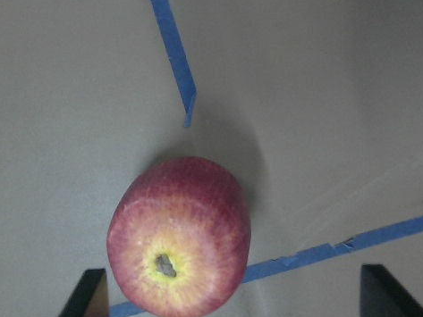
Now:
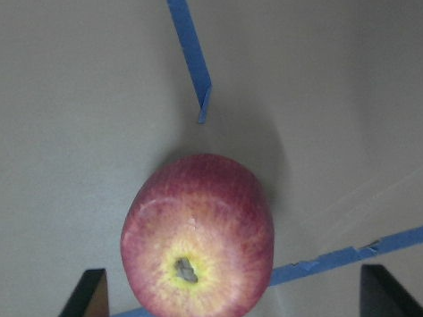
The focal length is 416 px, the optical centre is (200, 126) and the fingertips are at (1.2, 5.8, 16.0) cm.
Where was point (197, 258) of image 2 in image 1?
[176, 255]
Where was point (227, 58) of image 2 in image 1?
[211, 66]
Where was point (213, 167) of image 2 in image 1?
[193, 170]
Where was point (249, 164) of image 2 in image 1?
[231, 166]
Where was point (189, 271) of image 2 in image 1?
[168, 267]
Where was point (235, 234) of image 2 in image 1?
[210, 233]
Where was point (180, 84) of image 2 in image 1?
[166, 91]
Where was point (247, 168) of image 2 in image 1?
[227, 170]
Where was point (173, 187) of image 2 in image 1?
[153, 189]
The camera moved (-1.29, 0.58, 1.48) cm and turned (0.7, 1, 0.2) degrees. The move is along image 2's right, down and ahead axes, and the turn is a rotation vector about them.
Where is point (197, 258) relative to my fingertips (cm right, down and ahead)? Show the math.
Same point in image 1: (176, 255)
Lens distortion: small
Without the rotation = (176, 255) rotated by (-0.7, -1, -0.2) degrees = (169, 261)
Parallax in x = 169 - 197 = -28 px
Pixels from centre = 169 - 200 = -31 px
Depth = (focal length × move right - pixels from centre × move ahead) / parallax = (416 × (-1.29) - (-31) × 1.48) / (-28) = (-536.64 - (-45.88)) / (-28) = -490.76 / (-28) = 17.5 cm
Right of the camera = (x - centre x) × depth / focal length = (197 - 200) × 17.5 / 416 = -0.1 cm
Down from the camera = (y - centre y) × depth / focal length = (258 - 126) × 17.5 / 416 = 5.6 cm
From the fingertips = (right, down, depth) - fingertips = (-0.1, 5.6, 17.5) - (1.2, 5.8, 16.0) = (-1.3, -0.2, 1.5) cm
Would closing now pinch that exact spot? maybe
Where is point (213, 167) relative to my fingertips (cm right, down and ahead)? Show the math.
Same point in image 1: (193, 170)
Lens distortion: small
Without the rotation = (193, 170) rotated by (-0.7, -1, -0.2) degrees = (186, 175)
Parallax in x = 186 - 213 = -27 px
Pixels from centre = 186 - 200 = -14 px
Depth = (focal length × move right - pixels from centre × move ahead) / parallax = (416 × (-1.29) - (-14) × 1.48) / (-27) = (-536.64 - (-20.72)) / (-27) = -515.92 / (-27) = 19.1 cm
Right of the camera = (x - centre x) × depth / focal length = (213 - 200) × 19.1 / 416 = 0.6 cm
Down from the camera = (y - centre y) × depth / focal length = (167 - 126) × 19.1 / 416 = 1.9 cm
From the fingertips = (right, down, depth) - fingertips = (0.6, 1.9, 19.1) - (1.2, 5.8, 16.0) = (-0.6, -3.9, 3.1) cm
Would closing now pinch that exact spot? no
